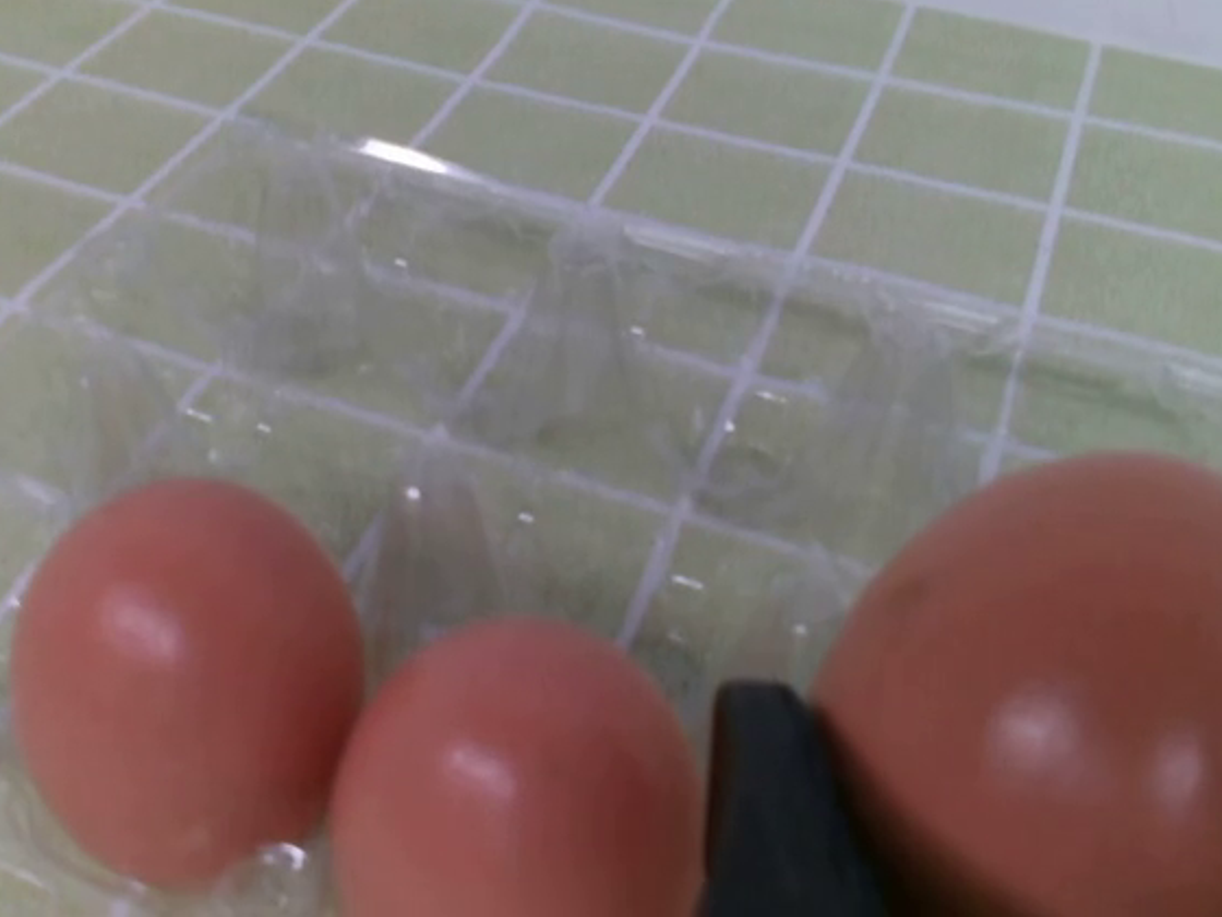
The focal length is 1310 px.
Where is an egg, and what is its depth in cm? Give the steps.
Pixel: (188, 677)
Edges: (102, 508), (265, 841)
Size in pixels = sqrt((265 - 102)^2 + (841 - 508)^2) = 371 px
Real size ≈ 4.5 cm
Depth = focal length * real size / size in pixels = 1310 * 4.5 / 371 = 15.9 cm
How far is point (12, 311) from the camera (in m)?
0.27
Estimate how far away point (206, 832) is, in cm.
15.2
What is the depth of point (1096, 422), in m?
0.26
